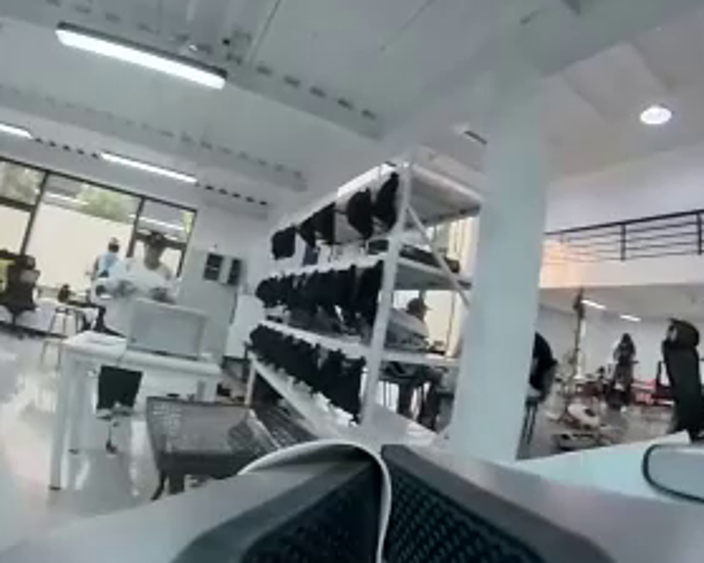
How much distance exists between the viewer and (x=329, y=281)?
6.578 feet

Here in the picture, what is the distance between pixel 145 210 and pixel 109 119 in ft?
4.165

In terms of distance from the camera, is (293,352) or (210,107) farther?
(210,107)

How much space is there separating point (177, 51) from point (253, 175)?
7.240ft

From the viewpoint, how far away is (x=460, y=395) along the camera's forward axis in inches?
66.47

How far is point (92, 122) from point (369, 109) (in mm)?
3248

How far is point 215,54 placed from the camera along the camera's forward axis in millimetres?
2619

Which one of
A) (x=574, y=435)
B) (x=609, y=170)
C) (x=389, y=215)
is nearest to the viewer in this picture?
(x=389, y=215)

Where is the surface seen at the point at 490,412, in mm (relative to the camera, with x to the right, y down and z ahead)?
(615, 594, 1598)

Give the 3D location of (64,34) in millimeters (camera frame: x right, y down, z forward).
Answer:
(-1898, -1580, 1885)

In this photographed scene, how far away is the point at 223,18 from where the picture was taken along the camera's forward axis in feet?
7.250

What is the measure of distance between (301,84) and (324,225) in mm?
1425

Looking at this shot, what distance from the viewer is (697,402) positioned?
5.435ft

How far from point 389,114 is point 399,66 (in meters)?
0.652

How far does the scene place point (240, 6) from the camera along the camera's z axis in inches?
82.10

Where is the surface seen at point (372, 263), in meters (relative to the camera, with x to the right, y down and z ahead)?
(0.089, -0.079, 1.695)

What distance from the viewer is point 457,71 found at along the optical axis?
2.297 meters

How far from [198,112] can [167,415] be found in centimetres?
328.0

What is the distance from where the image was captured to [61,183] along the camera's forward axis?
4.289 m

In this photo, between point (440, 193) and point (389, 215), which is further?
point (440, 193)

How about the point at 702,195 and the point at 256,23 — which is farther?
the point at 702,195

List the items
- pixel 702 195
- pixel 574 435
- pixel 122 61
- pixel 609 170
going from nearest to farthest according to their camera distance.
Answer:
pixel 122 61 < pixel 574 435 < pixel 702 195 < pixel 609 170

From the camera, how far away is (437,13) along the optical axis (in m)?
1.908
